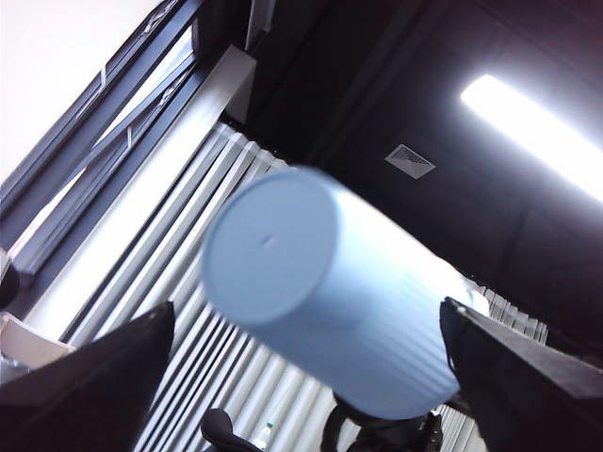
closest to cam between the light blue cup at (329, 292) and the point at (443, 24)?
The light blue cup at (329, 292) sits closer.
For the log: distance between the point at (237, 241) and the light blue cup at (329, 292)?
They're about 0.049 meters apart.
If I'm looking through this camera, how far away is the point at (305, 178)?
That's 0.167 meters.
